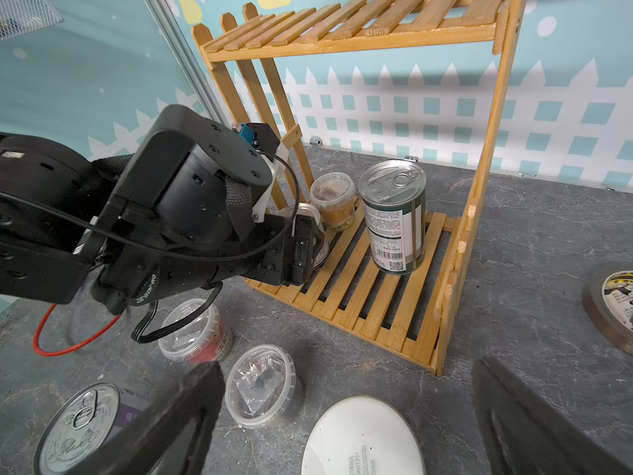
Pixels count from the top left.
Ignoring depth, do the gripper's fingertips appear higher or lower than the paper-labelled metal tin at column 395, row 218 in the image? Lower
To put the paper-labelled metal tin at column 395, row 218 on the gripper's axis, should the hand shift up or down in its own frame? Down
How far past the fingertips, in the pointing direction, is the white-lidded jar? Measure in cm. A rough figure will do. 5cm
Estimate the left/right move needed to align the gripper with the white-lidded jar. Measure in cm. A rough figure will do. Right 1cm
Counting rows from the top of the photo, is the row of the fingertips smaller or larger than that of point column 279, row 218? Larger
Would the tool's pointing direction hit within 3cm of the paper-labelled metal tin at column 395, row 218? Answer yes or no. No
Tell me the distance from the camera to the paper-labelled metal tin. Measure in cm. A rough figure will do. 30cm
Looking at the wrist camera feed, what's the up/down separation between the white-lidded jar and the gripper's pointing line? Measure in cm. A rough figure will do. Down 12cm
